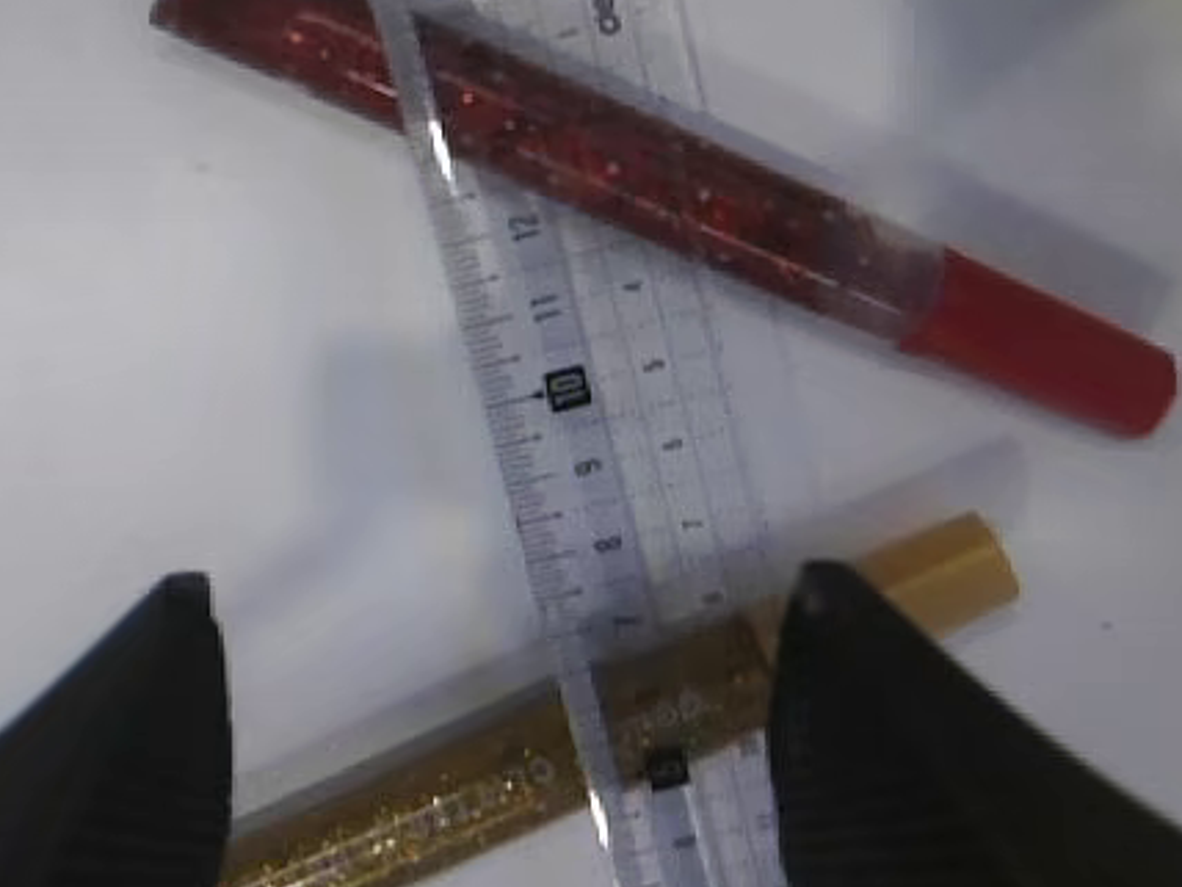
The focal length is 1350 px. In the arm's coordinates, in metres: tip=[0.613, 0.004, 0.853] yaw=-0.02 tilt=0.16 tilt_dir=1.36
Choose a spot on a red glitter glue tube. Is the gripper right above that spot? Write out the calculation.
Red glitter glue tube: at (655, 180)
Where the gripper would land: (474, 398)
Offset right in the picture ≈ 0.021 m
Offset up in the picture ≈ 0.029 m
Picture right, in the arm's axes = (cos(yaw), sin(yaw)) = (cos(-0.02), sin(-0.02)) = (1.000, -0.020)
Picture up, in the arm's axes = (-sin(yaw), cos(yaw)) = (0.020, 1.000)
Move = offset right · picture right + offset up · picture up = 0.021 · (1.000, -0.020) + 0.029 · (0.020, 1.000) = (0.022, 0.029) m
Target = tip + move = (0.613, 0.004) + (0.022, 0.029) = (0.635, 0.033) m
Distance to move = √(0.022² + 0.029²) = 0.036 m
Lined up (within 0.02 m)? 0.036 ≥ 0.02, so no
